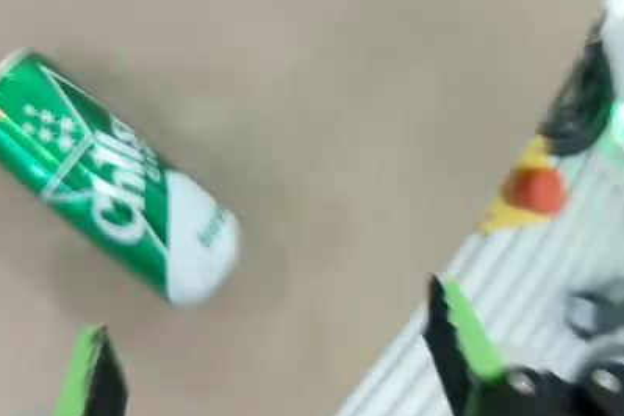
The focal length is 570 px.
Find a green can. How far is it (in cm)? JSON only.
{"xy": [72, 154], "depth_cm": 23.5}
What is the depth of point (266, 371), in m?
0.306
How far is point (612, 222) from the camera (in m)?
0.517
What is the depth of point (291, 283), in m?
0.308
